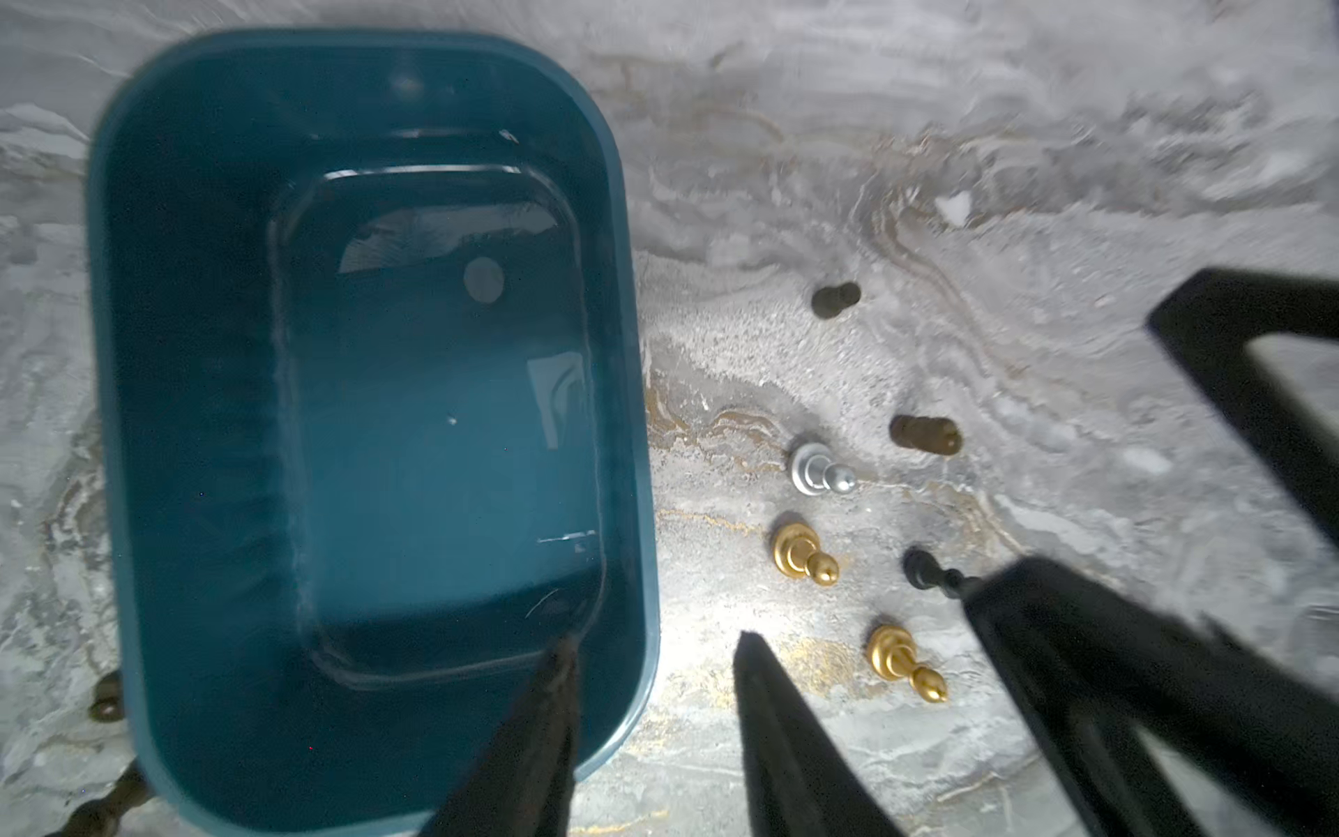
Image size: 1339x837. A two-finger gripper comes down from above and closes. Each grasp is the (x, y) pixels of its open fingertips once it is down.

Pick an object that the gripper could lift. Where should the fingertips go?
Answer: [[817, 266], [841, 337]]

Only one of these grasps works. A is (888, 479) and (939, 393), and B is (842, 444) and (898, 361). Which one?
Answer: A

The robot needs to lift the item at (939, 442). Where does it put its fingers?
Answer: [[909, 402], [912, 464]]

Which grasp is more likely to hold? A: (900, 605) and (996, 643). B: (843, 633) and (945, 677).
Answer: B

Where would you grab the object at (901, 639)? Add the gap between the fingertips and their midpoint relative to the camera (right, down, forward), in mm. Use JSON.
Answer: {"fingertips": [[846, 656], [946, 655]], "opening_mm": 54, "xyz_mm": [118, 121, 232]}

